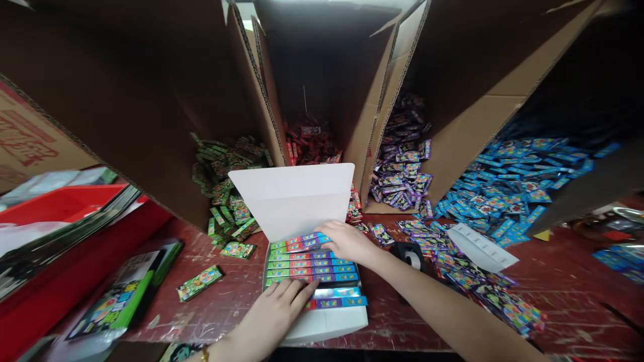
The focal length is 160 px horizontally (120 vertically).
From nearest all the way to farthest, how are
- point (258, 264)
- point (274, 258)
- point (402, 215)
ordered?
point (274, 258) < point (258, 264) < point (402, 215)

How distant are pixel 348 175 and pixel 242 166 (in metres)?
0.441

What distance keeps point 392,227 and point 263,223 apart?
1.429 feet

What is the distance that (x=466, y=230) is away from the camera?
468mm

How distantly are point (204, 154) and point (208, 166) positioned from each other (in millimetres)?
90

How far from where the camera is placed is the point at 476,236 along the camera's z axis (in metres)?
0.450

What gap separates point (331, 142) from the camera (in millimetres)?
764

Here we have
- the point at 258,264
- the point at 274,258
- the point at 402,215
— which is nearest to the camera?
the point at 274,258

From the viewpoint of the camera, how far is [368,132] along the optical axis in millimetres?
413

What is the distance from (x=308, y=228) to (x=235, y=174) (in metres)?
0.232

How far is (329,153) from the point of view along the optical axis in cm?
73.8

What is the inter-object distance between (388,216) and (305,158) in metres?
0.474

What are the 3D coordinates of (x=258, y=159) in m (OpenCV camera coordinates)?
(-0.228, -0.096, 0.584)

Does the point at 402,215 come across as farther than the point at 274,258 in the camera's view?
Yes

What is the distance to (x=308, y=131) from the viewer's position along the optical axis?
2.206 ft

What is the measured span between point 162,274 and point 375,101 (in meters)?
0.784

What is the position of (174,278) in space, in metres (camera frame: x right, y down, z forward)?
(-0.390, 0.353, 0.423)

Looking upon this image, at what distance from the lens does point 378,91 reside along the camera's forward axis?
1.089ft

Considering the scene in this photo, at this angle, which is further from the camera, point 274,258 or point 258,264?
point 258,264

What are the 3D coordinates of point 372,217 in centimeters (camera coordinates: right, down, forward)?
(18.8, 18.4, 58.0)

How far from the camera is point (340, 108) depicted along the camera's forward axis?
0.655 metres

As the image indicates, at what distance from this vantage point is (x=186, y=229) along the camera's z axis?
0.563m
